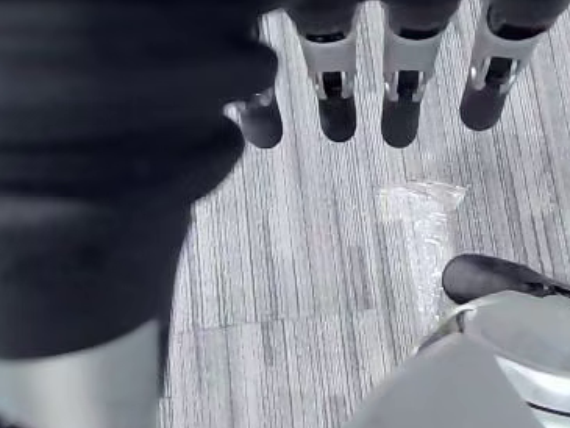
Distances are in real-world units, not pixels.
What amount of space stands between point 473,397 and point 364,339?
0.417 metres

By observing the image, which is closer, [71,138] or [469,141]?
[71,138]

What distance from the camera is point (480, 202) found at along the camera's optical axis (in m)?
0.555

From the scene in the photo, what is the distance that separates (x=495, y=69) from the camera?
14.5 cm

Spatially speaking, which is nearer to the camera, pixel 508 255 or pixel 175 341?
pixel 508 255

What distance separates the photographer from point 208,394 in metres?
0.682

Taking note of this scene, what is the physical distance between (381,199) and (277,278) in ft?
0.563

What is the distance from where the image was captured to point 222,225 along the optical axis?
26.80 inches

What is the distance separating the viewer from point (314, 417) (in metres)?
0.626

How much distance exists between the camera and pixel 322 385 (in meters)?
0.623

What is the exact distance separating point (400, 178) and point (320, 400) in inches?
11.51

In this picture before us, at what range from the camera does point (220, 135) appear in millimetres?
64

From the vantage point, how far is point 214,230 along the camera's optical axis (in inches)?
26.96

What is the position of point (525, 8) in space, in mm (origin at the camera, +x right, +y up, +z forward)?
(54, 46, 106)

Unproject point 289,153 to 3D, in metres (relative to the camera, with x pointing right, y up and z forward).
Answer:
(0.007, 0.079, 0.645)

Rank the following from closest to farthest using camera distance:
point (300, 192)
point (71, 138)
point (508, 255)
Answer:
point (71, 138)
point (508, 255)
point (300, 192)

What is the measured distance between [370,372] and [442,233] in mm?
190

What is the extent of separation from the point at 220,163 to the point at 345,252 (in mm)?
556

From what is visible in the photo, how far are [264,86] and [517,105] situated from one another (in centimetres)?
54.9

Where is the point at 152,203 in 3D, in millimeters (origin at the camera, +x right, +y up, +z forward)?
(-15, 1, 58)

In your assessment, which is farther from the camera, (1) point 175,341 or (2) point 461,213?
(1) point 175,341

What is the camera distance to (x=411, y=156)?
58.6 cm

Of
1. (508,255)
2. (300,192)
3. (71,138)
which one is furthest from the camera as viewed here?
(300,192)
